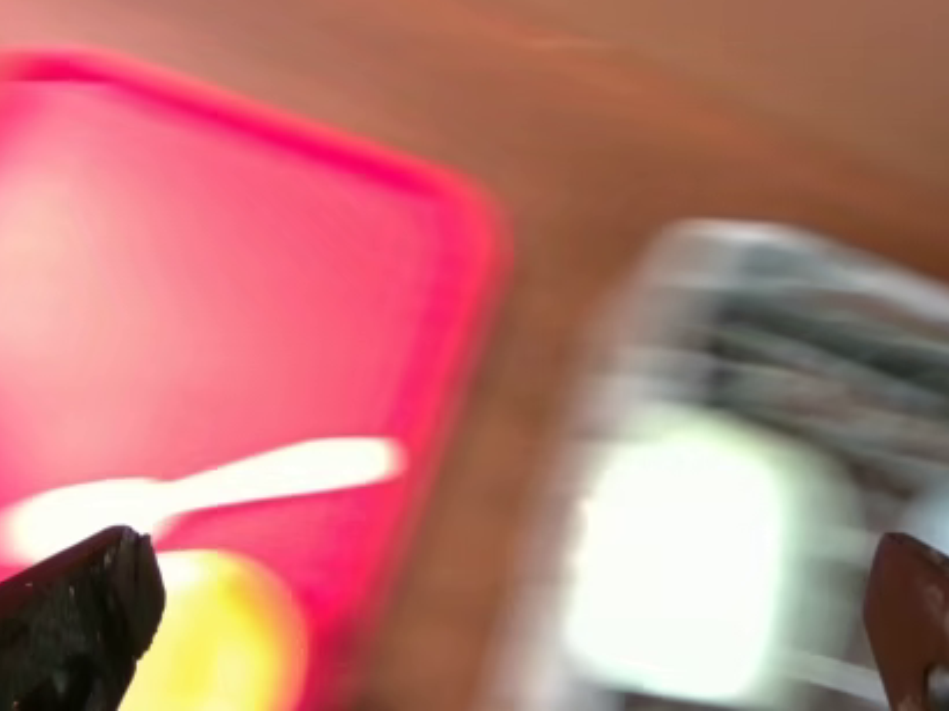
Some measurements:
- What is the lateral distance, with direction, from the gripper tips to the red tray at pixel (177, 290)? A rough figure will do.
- Just about 18 centimeters left.
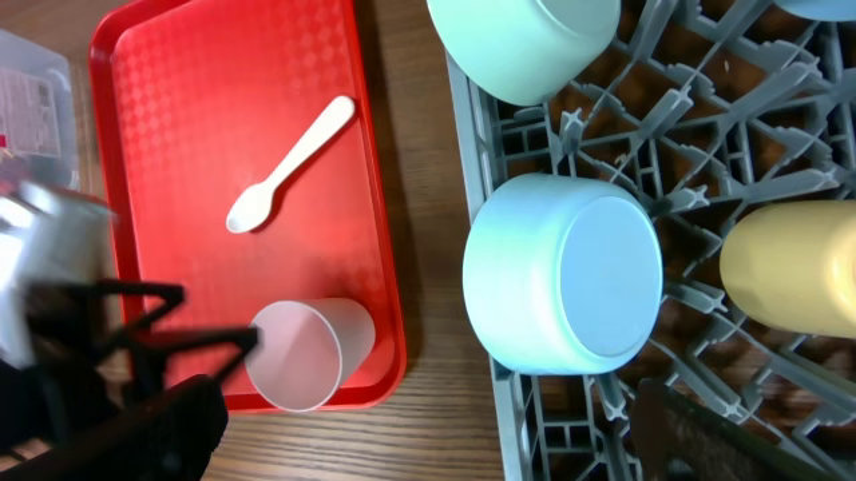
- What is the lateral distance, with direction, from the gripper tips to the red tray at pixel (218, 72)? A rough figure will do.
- Just about 20 centimeters left.
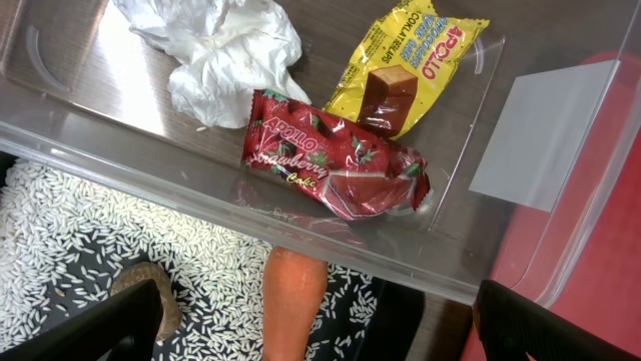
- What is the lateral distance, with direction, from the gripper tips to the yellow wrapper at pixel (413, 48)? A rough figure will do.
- Just about 5 centimeters right.
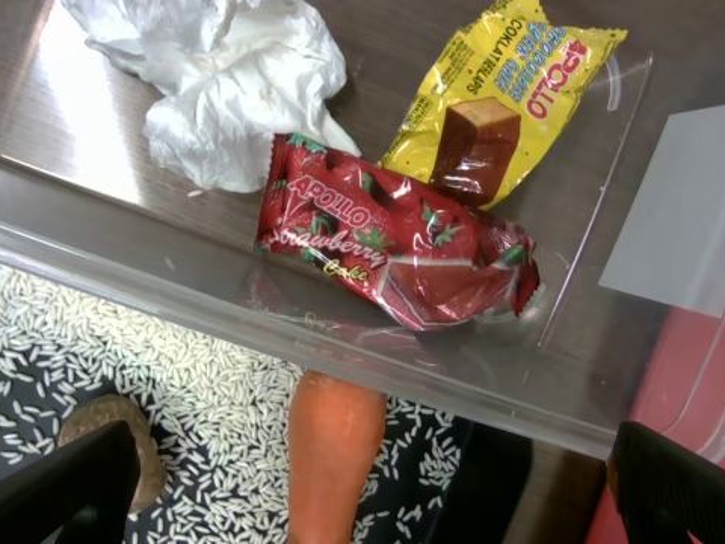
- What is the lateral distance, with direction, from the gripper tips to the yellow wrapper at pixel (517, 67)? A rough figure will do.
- Just about 5 centimeters right.
